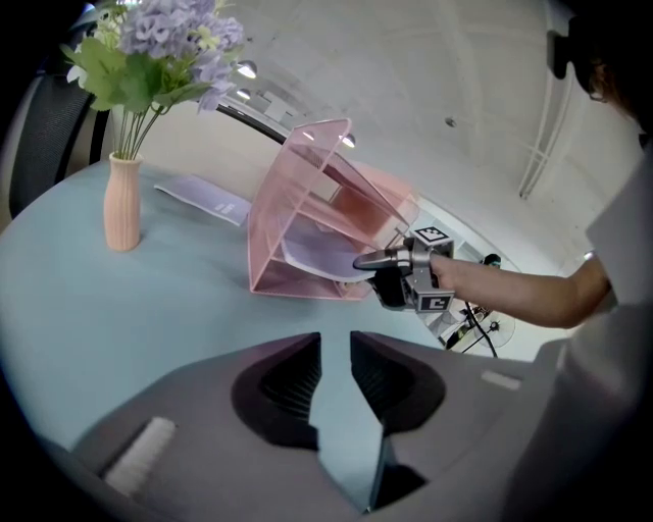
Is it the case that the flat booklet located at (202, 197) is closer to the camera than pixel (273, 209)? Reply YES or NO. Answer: NO.
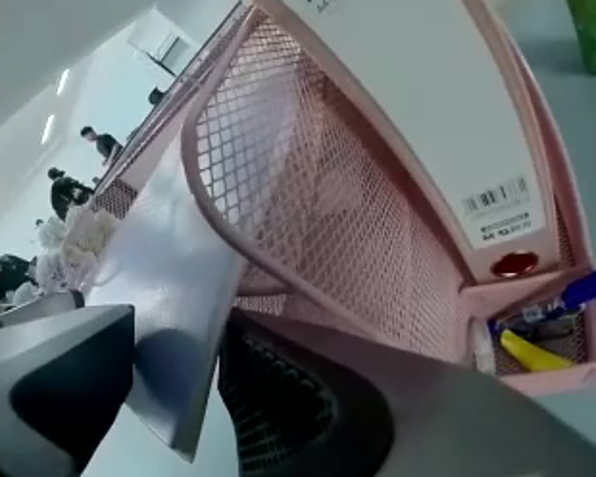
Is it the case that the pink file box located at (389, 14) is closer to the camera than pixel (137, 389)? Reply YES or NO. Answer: YES.
